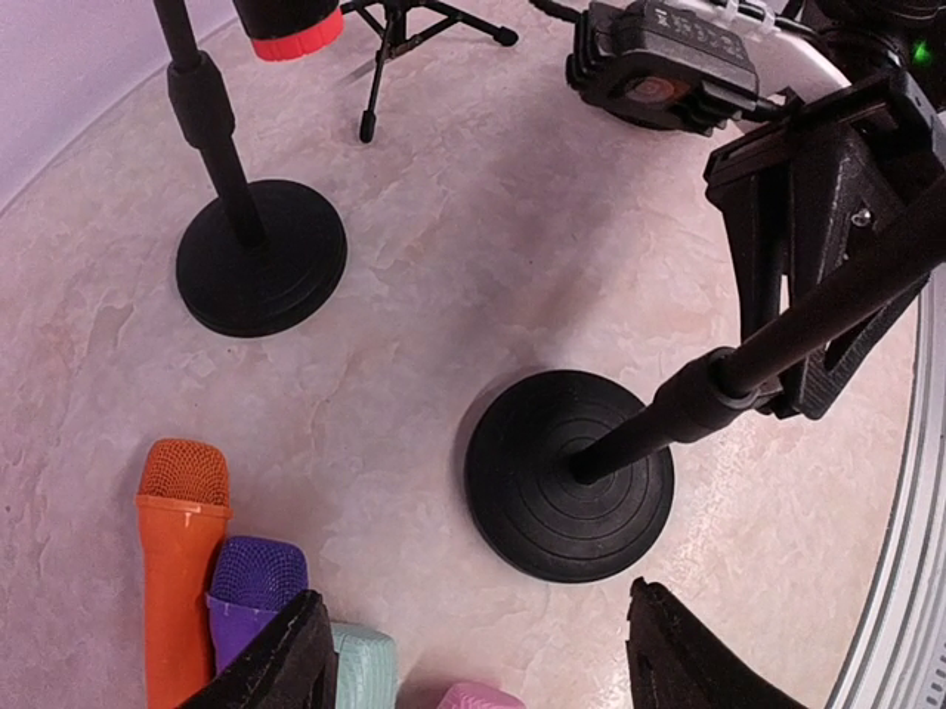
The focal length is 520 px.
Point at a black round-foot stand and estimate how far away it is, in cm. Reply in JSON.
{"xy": [566, 531], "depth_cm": 24.7}
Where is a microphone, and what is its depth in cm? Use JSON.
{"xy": [287, 30], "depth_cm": 13.3}
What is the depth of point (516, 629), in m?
0.23
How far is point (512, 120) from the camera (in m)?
0.38
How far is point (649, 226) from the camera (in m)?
0.34
